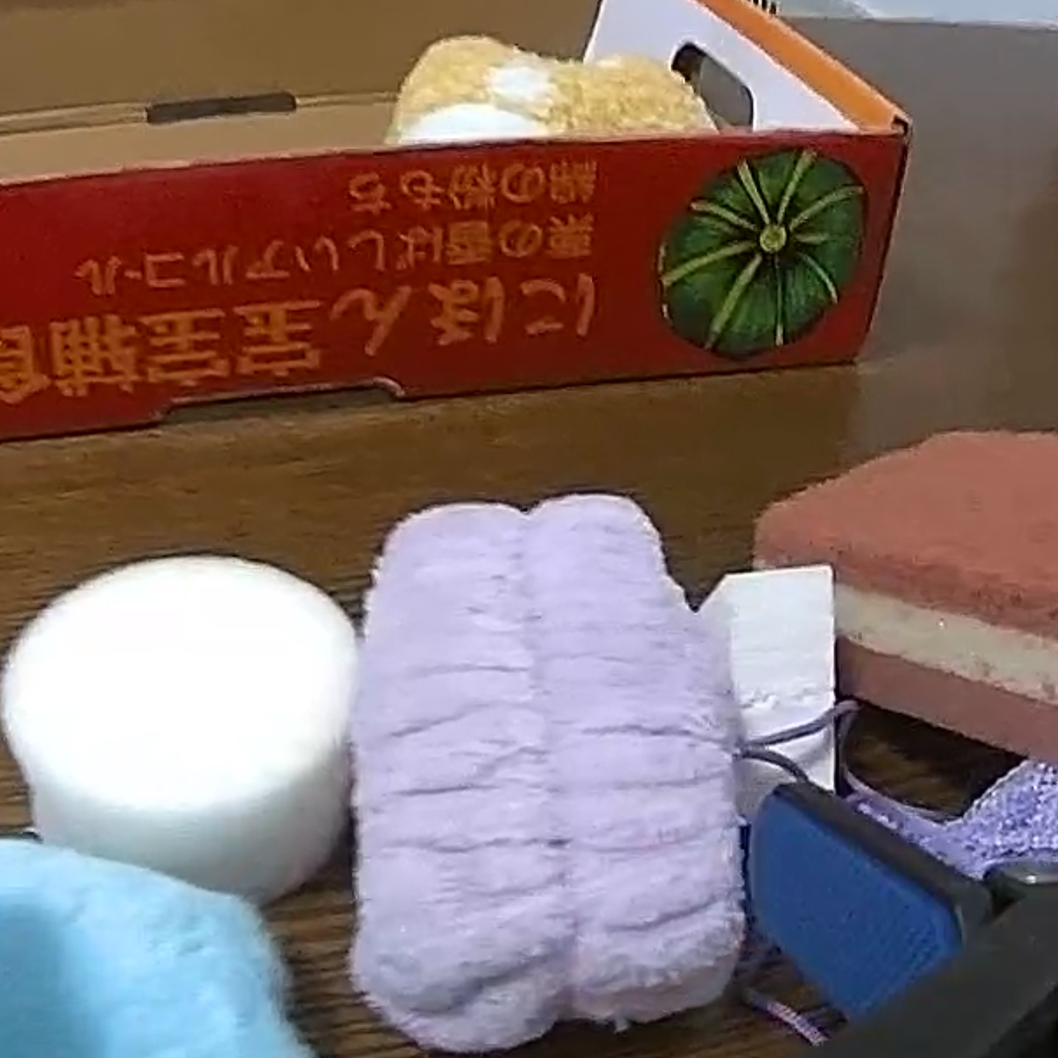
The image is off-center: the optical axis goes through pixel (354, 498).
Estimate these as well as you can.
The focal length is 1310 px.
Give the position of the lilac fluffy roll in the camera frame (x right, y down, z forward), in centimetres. (2.8, 4.2, 16.9)
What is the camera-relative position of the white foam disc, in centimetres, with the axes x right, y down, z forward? (-2.4, 3.7, 20.0)
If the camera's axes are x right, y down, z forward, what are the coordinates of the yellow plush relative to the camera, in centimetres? (6.1, -11.0, 36.4)
